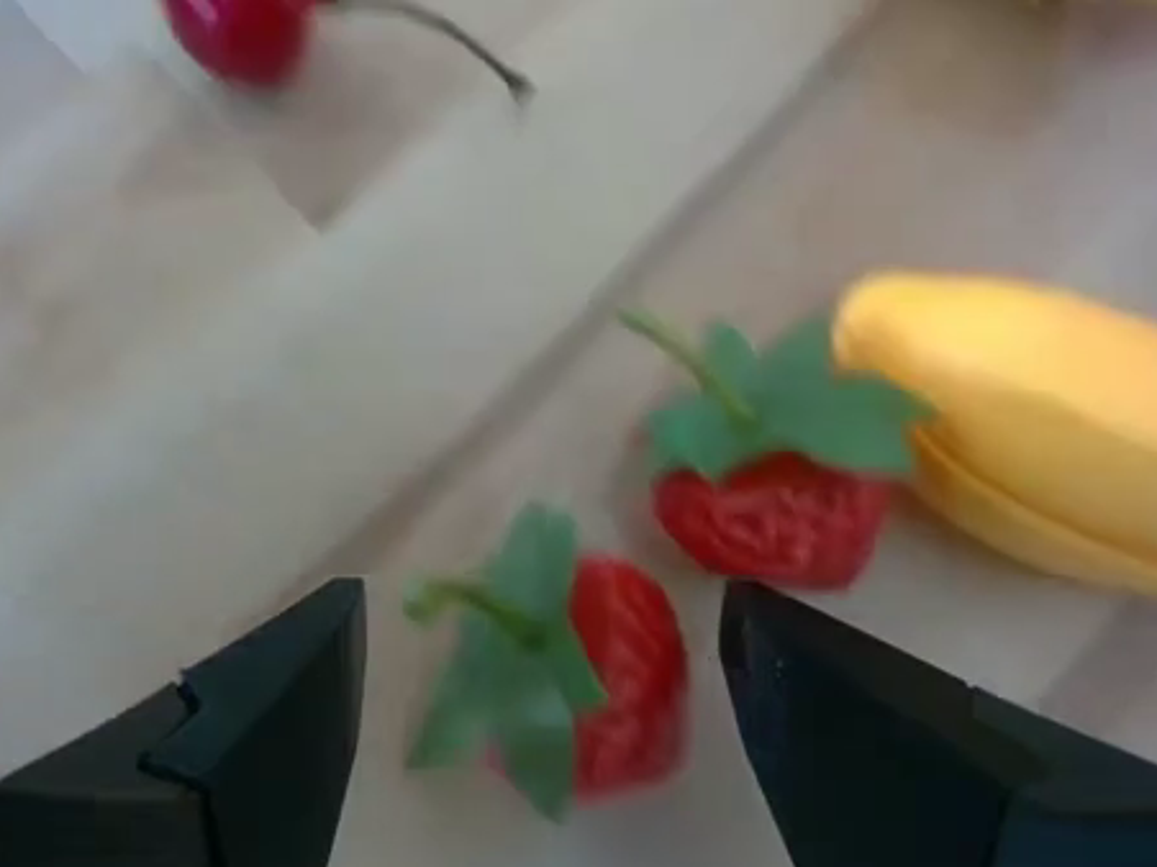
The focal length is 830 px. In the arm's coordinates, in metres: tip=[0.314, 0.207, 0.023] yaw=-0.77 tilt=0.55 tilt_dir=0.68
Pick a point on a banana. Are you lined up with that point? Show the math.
Banana: at (1081, 439)
Going straight down, the gripper lands at: (548, 614)
Offset right in the image ≈ 0.067 m
Offset up in the image ≈ 0.020 m
Image right, in the arm's axes = (cos(yaw), sin(yaw)) = (cos(-0.77), sin(-0.77)) = (0.718, -0.696)
Image up, in the arm's axes = (-sin(yaw), cos(yaw)) = (0.696, 0.718)
Move = offset right × image right + offset up × image up = 0.067 × (0.718, -0.696) + 0.020 × (0.696, 0.718) = (0.062, -0.032) m
Target = tip + move = (0.314, 0.207) + (0.062, -0.032) = (0.376, 0.175) m
Distance to move = √(0.062² + (-0.032)²) = 0.070 m
Lined up (within 0.02 m)? 0.070 ≥ 0.02, so no
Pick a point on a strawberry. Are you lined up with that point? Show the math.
Strawberry: at (570, 673)
Going straight down, the gripper lands at: (548, 614)
Offset right in the image ≈ 0.002 m
Offset up in the image ≈ -0.008 m
Image right, in the arm's axes = (cos(yaw), sin(yaw)) = (cos(-0.77), sin(-0.77)) = (0.718, -0.696)
Image up, in the arm's axes = (-sin(yaw), cos(yaw)) = (0.696, 0.718)
Move = offset right × image right + offset up × image up = 0.002 × (0.718, -0.696) + (-0.008) × (0.696, 0.718) = (-0.004, -0.007) m
Target = tip + move = (0.314, 0.207) + (-0.004, -0.007) = (0.310, 0.200) m
Distance to move = √((-0.004)² + (-0.007)²) = 0.008 m
Lined up (within 0.02 m)? 0.008 < 0.02, so yes
